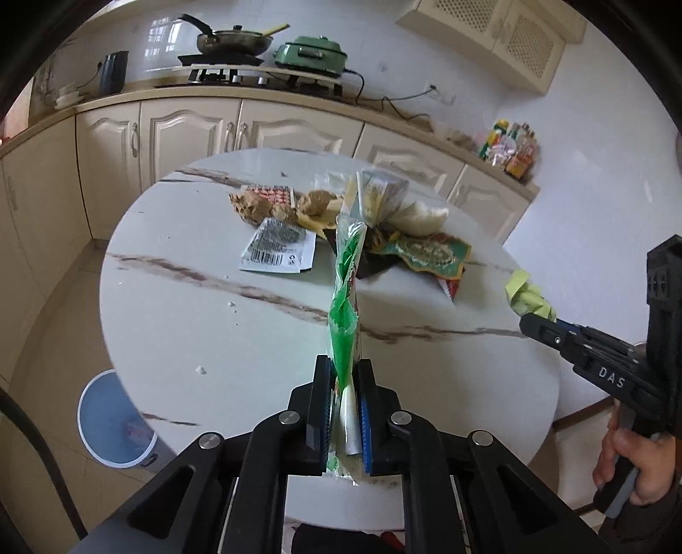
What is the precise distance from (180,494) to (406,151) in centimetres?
103.3

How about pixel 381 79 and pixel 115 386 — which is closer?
pixel 115 386

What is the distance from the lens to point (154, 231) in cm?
25.6

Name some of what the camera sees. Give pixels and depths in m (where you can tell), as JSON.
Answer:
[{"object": "packet", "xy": [526, 294]}, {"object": "silver wrapper", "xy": [279, 251], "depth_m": 0.285}, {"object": "round marble table", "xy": [204, 307], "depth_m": 0.217}, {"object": "blue-rimmed trash bin", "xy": [113, 419]}, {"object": "green wrapper", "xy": [430, 253]}]

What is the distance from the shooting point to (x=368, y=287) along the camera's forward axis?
0.29 m

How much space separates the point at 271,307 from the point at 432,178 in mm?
939

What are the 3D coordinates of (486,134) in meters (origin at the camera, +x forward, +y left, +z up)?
(1.063, -0.742, 0.833)

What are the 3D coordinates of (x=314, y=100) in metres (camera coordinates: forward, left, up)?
(0.710, 0.086, 0.638)

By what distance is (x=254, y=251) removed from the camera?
0.27 metres

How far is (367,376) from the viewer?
0.10m

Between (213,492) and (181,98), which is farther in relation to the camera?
(181,98)

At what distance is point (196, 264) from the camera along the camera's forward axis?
0.804ft

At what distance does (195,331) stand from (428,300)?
24.7cm

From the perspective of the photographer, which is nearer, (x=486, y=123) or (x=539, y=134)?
(x=539, y=134)

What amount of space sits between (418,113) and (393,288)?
4.448 ft

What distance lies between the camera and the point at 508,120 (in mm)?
1044

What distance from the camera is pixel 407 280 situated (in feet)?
1.05

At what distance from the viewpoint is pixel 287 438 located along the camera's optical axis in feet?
0.23
